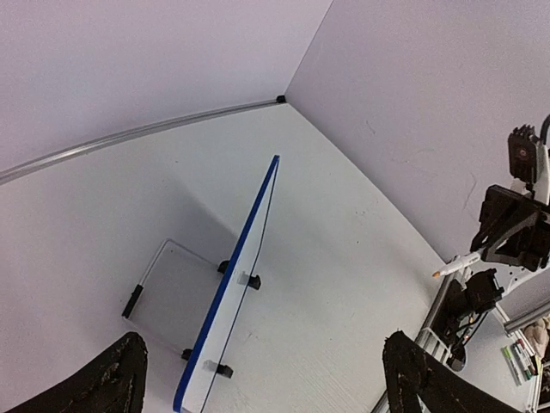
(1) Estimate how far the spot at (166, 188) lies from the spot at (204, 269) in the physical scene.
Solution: The distance of the spot at (204, 269) from the spot at (166, 188) is about 17.9 centimeters.
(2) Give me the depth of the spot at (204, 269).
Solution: The range from the camera to the spot at (204, 269) is 46.2 centimeters.
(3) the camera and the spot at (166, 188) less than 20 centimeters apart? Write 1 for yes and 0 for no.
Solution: 0
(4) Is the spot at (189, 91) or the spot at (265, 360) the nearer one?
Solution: Looking at the spot at (189, 91) and the spot at (265, 360), the camera sits closer to the spot at (265, 360).
